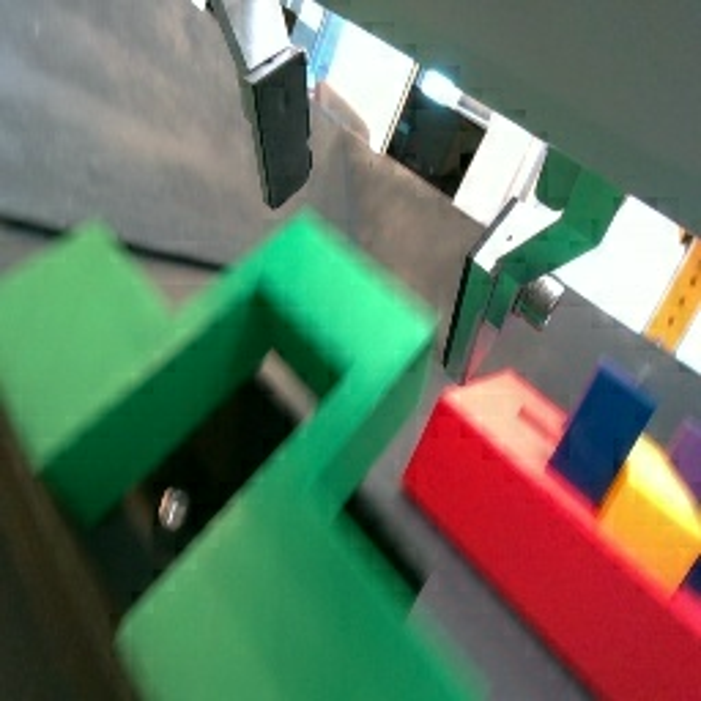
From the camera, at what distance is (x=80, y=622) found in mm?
78

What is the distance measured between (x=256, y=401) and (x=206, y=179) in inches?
10.74

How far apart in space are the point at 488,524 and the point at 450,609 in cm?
4.7

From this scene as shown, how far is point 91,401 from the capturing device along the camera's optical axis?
11.4 cm

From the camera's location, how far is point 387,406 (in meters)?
0.127

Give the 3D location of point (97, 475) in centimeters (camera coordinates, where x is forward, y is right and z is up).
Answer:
(12.1, -7.0, -2.7)

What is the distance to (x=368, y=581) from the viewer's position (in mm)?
93

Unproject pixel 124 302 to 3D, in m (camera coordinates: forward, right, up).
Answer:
(0.134, -0.069, 0.011)

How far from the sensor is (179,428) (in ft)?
0.455

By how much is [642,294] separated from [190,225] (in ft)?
1.847

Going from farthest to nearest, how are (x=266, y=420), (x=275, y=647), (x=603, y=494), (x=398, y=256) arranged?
(x=398, y=256)
(x=603, y=494)
(x=266, y=420)
(x=275, y=647)

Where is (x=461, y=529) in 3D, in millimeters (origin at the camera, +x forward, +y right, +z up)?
(245, 68, -78)

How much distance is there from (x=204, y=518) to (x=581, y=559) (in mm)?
184

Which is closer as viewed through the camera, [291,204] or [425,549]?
[425,549]

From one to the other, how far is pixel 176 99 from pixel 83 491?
0.323m

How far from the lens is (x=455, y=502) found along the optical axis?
0.246 metres

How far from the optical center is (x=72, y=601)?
0.080 meters

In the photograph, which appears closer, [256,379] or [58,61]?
[256,379]

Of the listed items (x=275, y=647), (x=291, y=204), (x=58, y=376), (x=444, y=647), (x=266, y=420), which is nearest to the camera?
(x=275, y=647)

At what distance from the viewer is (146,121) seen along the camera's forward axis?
33.7 centimetres

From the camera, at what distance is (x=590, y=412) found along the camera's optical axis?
24.1cm

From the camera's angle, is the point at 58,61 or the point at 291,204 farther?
the point at 291,204

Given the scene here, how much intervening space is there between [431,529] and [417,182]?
43.1 cm
